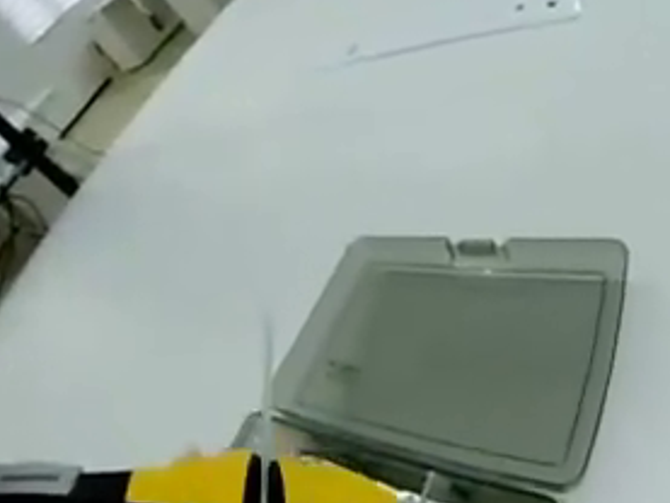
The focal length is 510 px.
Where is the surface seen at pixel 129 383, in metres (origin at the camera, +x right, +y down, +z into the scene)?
(-0.167, 0.112, 0.389)

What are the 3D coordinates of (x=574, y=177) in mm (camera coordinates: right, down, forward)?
(148, -43, 287)

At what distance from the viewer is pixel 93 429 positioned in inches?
14.76

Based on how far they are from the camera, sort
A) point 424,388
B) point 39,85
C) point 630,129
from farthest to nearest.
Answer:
point 39,85, point 630,129, point 424,388

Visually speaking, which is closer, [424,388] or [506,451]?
[506,451]

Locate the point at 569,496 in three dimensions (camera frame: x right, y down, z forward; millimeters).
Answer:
(105, 106, 188)

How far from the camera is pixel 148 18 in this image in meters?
4.232

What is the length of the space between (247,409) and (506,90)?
0.298 meters

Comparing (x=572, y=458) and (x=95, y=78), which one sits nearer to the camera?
(x=572, y=458)

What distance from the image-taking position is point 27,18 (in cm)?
380.9

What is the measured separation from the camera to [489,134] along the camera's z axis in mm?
348

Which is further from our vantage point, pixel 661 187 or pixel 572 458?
pixel 661 187

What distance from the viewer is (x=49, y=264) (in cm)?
64.2

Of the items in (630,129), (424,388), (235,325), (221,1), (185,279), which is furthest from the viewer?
(221,1)

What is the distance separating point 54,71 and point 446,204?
193.52 inches

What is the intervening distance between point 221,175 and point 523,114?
0.314 m

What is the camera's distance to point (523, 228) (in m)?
0.288

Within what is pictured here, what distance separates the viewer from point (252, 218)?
440mm

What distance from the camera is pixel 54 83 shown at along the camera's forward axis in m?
4.120

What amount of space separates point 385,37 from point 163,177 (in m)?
0.315

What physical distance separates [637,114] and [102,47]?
16.467ft

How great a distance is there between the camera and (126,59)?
14.040 feet

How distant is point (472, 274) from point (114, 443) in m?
0.292
